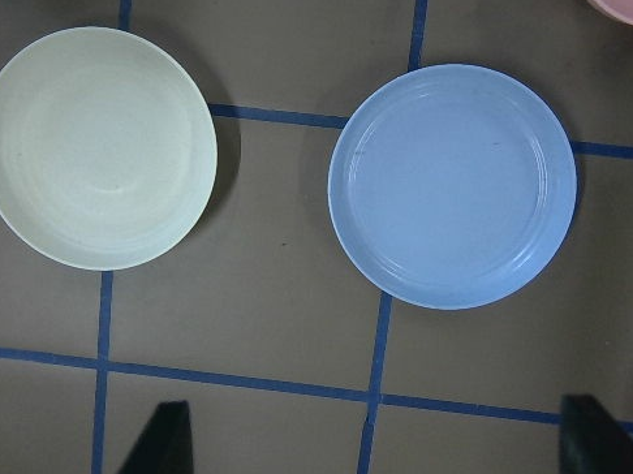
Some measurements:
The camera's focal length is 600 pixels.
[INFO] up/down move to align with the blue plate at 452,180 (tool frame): Up 37 mm
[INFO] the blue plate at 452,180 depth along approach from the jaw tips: 356 mm
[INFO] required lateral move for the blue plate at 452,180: Right
